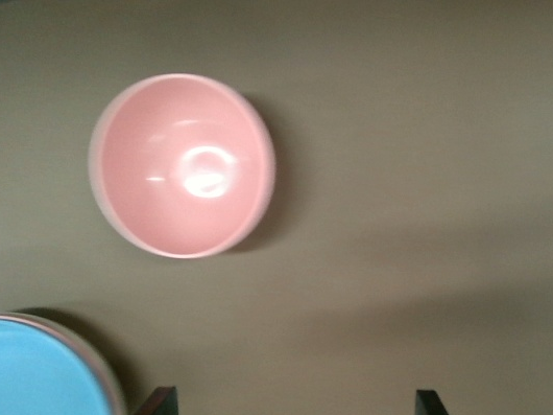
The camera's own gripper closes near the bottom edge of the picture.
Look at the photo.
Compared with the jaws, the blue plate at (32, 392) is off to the left.
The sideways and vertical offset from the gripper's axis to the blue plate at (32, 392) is 26.5 centimetres left and 9.7 centimetres down.
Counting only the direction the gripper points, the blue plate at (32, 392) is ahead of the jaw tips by 20.6 centimetres.
